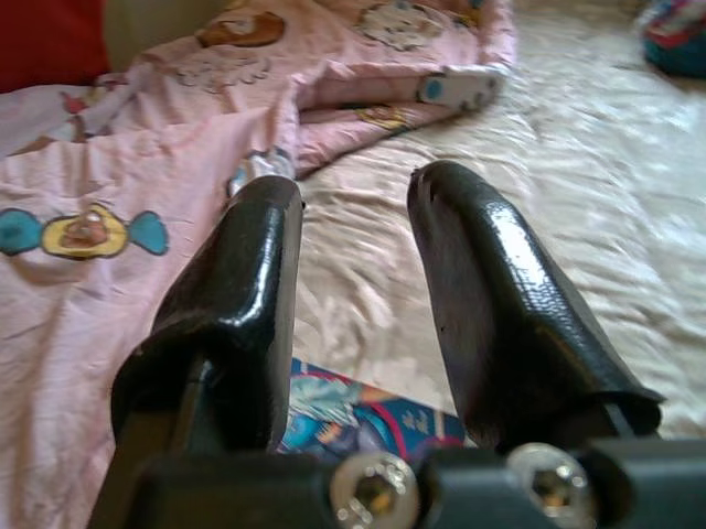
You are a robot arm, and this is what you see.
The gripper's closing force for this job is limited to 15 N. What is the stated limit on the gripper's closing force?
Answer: 15 N
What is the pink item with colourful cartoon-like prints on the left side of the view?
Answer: It is a pink printed cloth that resembles a blanket or bed cover.
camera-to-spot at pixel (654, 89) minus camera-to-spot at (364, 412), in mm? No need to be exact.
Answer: The difference in camera distance, the spot at pixel (654, 89) minus the spot at (364, 412), is 494 mm.
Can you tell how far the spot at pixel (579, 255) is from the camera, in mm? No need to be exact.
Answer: In camera coordinates, the spot at pixel (579, 255) has a depth of 535 mm.
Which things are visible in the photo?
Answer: Black gripper fingers, printed pink cloth, pale sheet, colourful illustrated item, red item
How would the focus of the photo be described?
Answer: Somewhat soft, with slight blur
